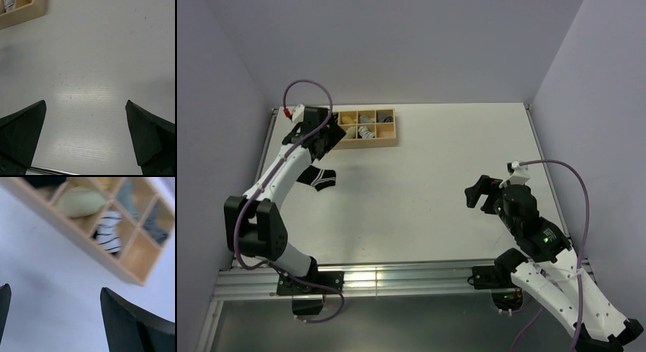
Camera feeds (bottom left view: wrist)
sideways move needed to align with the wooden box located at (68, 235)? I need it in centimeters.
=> right 1.3
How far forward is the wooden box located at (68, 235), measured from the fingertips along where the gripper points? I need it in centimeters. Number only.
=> 16.4
